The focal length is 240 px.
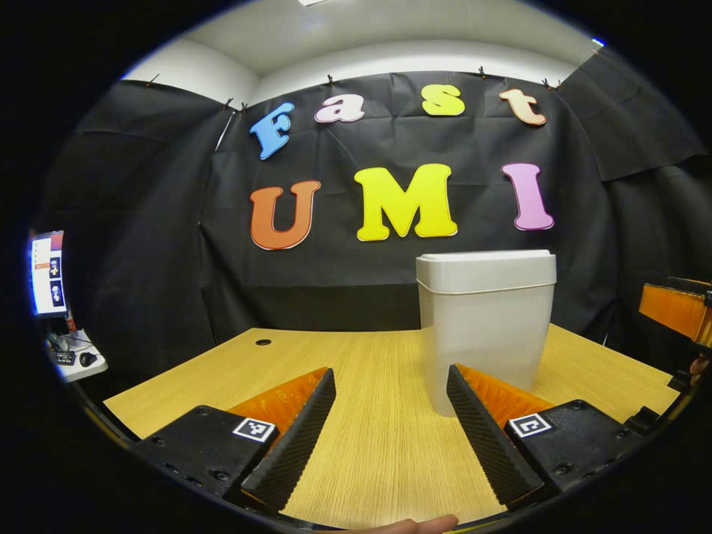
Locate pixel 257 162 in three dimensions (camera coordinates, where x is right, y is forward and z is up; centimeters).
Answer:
(-43.8, 86.9, 49.9)

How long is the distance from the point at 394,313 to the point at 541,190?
70.6 cm

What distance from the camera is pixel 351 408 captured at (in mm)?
334

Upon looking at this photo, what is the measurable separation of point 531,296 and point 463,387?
205mm

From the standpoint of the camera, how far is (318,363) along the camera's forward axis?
524mm

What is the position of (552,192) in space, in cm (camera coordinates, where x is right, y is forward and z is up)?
(67.4, 57.8, 30.8)

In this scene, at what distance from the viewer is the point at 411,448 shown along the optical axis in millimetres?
217

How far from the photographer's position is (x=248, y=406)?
0.300 feet

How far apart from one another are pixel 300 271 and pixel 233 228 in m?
0.358

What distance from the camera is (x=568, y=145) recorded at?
0.514 m

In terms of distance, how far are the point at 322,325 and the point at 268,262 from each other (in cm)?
31.4

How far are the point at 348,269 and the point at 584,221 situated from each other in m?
0.860

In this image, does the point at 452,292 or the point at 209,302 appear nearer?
the point at 452,292

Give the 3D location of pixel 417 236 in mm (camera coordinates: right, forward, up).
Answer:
(196, 731, 113)

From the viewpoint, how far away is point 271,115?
0.869 meters

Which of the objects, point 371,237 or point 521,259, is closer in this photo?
point 521,259

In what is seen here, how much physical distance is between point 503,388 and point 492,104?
1.118 meters

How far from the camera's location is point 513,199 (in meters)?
0.630

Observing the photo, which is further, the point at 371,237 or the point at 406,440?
the point at 371,237

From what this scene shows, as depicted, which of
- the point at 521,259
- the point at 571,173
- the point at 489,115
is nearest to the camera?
the point at 521,259

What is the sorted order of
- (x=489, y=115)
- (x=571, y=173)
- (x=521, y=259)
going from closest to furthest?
(x=521, y=259), (x=571, y=173), (x=489, y=115)

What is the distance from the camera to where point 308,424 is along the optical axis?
0.090 metres

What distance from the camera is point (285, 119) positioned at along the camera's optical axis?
85.3 cm
